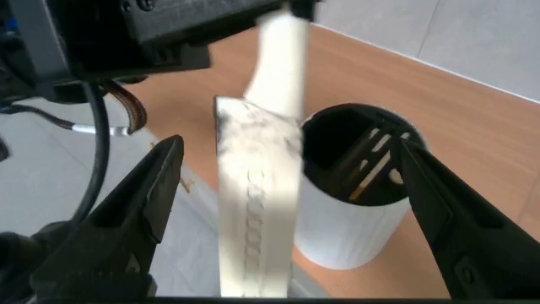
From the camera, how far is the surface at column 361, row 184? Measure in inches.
11.1 in.
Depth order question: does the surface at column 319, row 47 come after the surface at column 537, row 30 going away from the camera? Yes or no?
Yes.
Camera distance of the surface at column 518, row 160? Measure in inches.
20.1 in.
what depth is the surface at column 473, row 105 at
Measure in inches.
24.1 in.
